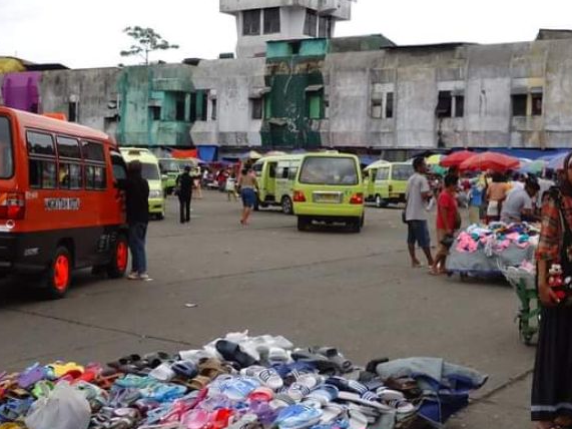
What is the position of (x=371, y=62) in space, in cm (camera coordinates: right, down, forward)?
(534, -953, 5008)

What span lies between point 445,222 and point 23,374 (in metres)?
9.34

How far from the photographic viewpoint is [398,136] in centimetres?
4944

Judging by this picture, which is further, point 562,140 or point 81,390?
point 562,140

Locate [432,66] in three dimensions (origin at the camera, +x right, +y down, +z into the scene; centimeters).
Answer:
(877, -887, 4795)

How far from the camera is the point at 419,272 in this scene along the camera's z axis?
1415cm

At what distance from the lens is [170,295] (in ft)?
35.9

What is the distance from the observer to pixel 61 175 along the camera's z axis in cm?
1042

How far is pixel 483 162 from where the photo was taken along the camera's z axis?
95.0 ft

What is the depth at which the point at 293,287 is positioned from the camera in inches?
468

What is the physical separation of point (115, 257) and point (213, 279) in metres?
1.57

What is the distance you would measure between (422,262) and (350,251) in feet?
6.84

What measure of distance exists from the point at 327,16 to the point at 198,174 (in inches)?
1261

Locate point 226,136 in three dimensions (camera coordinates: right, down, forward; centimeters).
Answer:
(-410, -539, 5545)

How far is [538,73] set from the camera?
44.2 m

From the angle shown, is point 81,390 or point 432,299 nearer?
point 81,390

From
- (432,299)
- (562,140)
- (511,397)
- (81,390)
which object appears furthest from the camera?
(562,140)

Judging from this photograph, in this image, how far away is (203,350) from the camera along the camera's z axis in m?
6.03

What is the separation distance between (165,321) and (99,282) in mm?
3369

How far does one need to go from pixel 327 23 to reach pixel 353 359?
2571 inches

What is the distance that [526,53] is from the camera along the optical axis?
44529mm

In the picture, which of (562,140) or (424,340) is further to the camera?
(562,140)

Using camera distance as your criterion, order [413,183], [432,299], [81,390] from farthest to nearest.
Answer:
1. [413,183]
2. [432,299]
3. [81,390]
